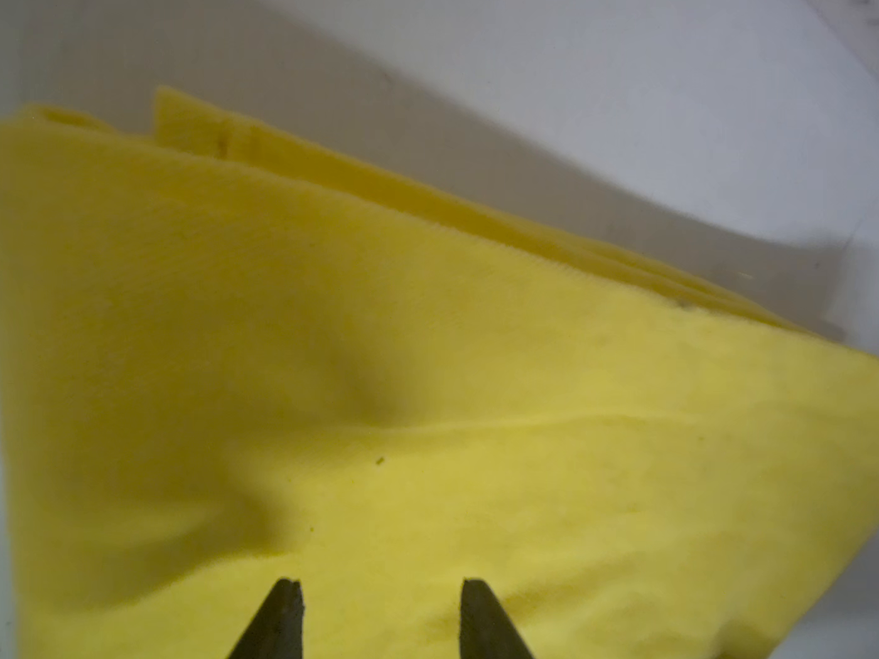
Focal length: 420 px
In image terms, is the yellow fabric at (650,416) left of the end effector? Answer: no
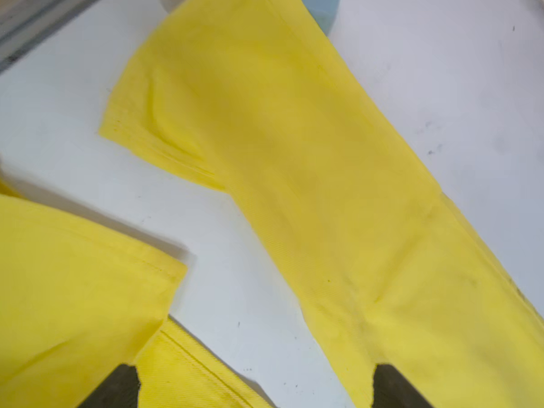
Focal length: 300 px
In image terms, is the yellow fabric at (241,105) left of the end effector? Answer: yes
